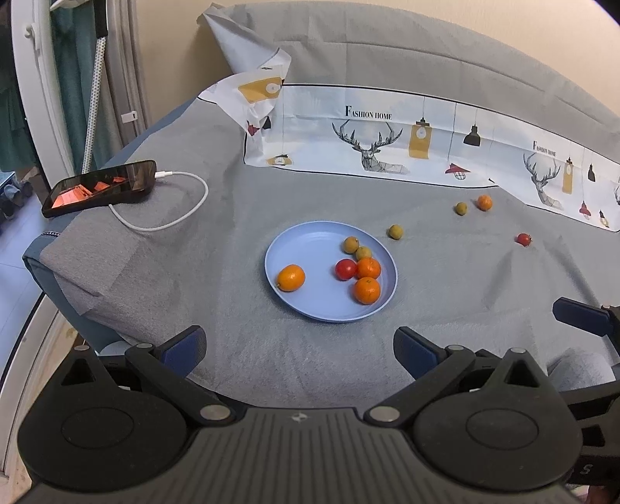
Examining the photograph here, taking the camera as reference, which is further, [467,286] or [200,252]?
[467,286]

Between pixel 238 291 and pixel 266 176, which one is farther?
pixel 266 176

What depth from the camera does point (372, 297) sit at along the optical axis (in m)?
0.380

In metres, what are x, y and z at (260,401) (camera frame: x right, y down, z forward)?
(-0.047, 0.160, 0.296)

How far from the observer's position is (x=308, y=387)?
0.313 meters

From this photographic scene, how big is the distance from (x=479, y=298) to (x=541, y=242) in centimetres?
32.1

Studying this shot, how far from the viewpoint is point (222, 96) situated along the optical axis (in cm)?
53.6

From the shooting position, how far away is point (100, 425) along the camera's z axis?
0.045 meters

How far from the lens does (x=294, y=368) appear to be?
326 millimetres

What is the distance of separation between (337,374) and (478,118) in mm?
757

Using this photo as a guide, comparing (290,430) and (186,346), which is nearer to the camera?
(290,430)

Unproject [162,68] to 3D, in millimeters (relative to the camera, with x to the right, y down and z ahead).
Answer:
(-490, -665, 758)

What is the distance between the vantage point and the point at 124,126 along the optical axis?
686 mm

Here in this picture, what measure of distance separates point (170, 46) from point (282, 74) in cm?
49.6

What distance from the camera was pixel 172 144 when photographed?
0.383 m

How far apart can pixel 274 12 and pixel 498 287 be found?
0.800m

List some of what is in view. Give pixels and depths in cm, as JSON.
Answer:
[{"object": "grey-covered counter", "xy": [445, 271], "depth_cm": 44.8}, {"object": "phone", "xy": [101, 188], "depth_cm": 27.5}]

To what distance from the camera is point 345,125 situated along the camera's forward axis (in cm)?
69.2
